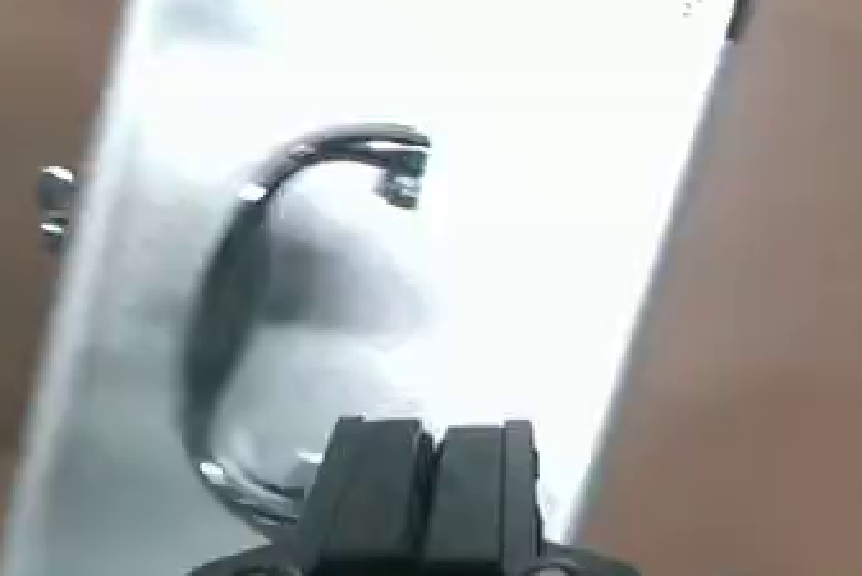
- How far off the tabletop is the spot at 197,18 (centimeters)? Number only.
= 11.3
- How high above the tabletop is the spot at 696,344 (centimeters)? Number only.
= 0.0
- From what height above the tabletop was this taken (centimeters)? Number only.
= 41.4
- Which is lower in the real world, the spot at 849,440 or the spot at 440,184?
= spot at 849,440
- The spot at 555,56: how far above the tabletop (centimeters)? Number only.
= 11.7
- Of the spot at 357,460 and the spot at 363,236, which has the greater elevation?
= spot at 357,460
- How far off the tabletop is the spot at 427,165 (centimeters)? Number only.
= 11.6
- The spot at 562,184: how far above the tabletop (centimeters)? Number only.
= 11.8
